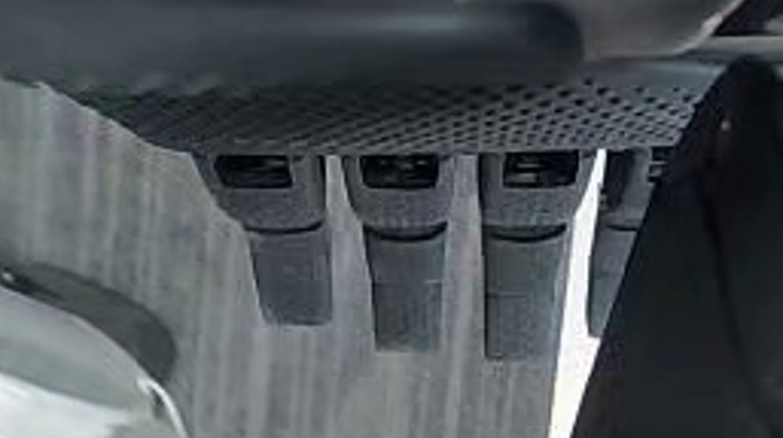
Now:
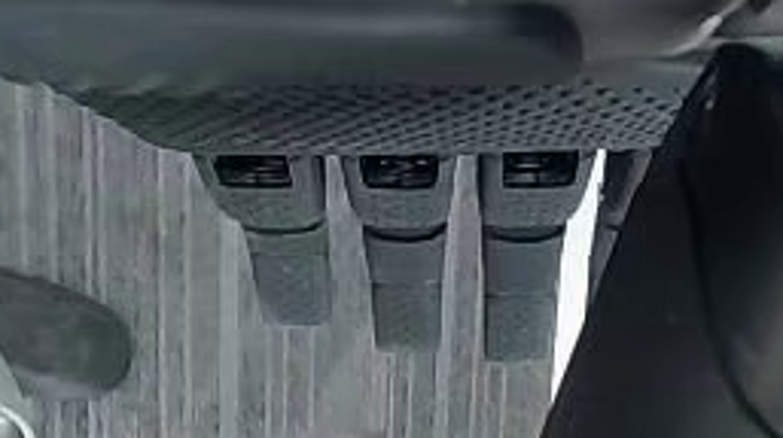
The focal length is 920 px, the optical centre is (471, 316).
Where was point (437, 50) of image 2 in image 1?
on the gripper
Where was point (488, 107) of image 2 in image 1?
on the gripper
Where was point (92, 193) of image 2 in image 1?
[150, 203]
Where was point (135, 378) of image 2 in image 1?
[175, 382]
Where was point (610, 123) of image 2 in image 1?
on the gripper
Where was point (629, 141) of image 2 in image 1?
on the gripper
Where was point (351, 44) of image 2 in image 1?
on the gripper
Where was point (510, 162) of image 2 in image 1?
on the gripper
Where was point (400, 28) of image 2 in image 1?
on the gripper
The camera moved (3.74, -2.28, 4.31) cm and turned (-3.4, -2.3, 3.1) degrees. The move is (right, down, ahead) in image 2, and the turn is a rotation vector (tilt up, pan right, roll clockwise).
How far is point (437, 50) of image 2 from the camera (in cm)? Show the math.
Same point in image 1: it moves with the camera, so can't triangulate
Estimated depth ~ 7.0 cm
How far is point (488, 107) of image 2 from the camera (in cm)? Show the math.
Same point in image 1: it moves with the camera, so can't triangulate
Estimated depth ~ 10.2 cm
